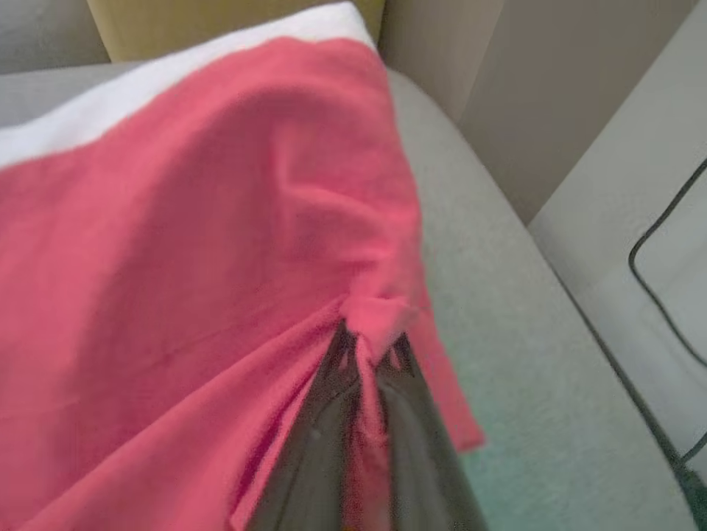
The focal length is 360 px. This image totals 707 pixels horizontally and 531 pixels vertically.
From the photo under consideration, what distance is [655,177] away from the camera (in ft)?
1.29

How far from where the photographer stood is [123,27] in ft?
1.17

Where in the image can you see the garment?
(150, 220)

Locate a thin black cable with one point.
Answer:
[665,313]

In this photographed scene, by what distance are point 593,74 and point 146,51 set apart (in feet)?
1.46

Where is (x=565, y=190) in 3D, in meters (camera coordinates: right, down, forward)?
(0.295, -0.104, 0.502)

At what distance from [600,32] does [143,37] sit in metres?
0.42

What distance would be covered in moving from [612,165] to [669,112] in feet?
0.25

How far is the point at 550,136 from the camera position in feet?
1.38

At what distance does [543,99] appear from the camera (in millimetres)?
373

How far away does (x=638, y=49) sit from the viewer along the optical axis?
0.36m

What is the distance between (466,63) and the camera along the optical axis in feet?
1.13

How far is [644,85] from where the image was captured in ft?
1.28

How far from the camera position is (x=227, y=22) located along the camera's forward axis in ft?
1.20

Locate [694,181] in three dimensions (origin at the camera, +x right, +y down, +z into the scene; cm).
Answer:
(34.5, -8.5, 35.3)
